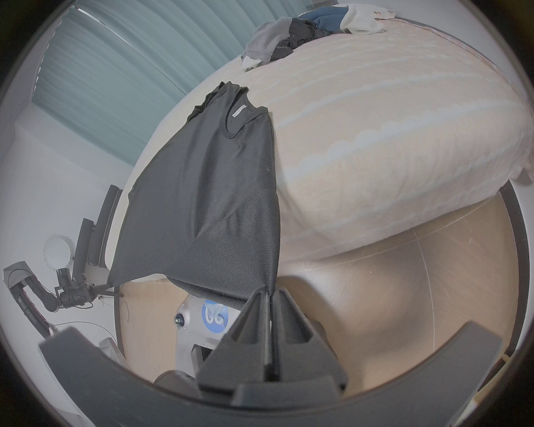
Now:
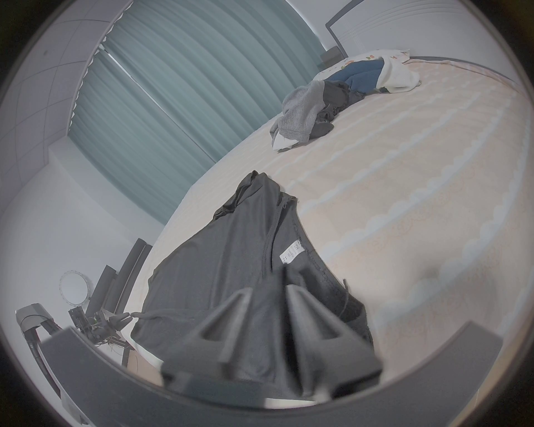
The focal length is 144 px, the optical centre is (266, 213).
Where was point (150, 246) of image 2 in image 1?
[124, 190]
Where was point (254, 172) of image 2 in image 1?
[222, 82]
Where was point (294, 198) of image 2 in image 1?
[248, 91]
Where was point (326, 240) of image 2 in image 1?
[261, 104]
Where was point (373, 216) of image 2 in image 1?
[291, 88]
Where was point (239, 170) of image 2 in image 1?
[211, 90]
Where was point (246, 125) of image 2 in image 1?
[222, 56]
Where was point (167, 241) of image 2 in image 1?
[143, 166]
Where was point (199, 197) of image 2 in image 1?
[172, 122]
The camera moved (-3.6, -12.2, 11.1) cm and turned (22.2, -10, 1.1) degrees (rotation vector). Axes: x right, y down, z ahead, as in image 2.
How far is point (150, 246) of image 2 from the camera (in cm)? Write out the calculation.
Same point in image 1: (124, 190)
Lens distortion: too large to triangulate
Depth ≈ 191.9 cm
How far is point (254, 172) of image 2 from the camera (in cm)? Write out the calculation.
Same point in image 1: (222, 82)
Lens distortion: too large to triangulate
Depth ≈ 37.1 cm
